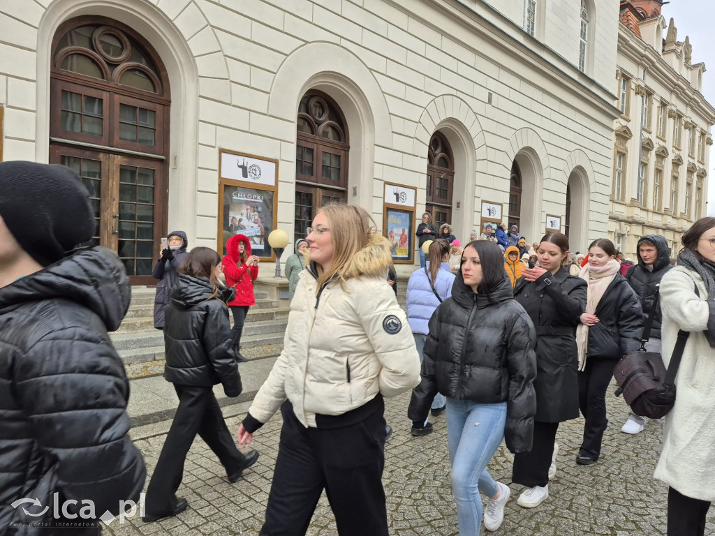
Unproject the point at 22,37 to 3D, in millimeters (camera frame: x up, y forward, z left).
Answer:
(3427, 7117, 4972)

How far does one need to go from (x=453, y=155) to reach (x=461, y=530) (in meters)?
14.1

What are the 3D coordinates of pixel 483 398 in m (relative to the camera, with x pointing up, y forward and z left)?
(-0.77, 2.83, -0.74)

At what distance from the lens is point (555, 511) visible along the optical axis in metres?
3.38

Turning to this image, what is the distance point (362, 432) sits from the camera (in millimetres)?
2211

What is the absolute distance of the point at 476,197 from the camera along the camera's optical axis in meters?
15.7

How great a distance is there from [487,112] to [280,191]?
8.77 meters

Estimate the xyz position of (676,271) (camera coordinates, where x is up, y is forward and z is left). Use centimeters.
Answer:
(-2, 262, -175)

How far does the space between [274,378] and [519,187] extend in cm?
1843

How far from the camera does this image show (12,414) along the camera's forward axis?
1.33 meters

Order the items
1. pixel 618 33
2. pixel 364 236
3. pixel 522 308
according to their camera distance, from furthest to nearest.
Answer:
pixel 618 33, pixel 522 308, pixel 364 236

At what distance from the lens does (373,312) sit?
2.18 m

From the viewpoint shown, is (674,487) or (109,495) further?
(674,487)

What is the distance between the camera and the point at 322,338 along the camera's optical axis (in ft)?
7.24

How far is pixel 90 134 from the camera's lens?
829 cm

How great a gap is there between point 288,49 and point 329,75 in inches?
52.6

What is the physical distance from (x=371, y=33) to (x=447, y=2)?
3269 mm

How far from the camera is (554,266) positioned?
3.84 meters

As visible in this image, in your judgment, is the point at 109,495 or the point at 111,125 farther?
the point at 111,125

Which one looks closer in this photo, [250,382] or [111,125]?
[250,382]

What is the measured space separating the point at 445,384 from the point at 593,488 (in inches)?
71.5

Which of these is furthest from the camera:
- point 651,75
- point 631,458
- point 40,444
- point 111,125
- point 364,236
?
point 651,75

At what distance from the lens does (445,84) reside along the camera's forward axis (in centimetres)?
1424
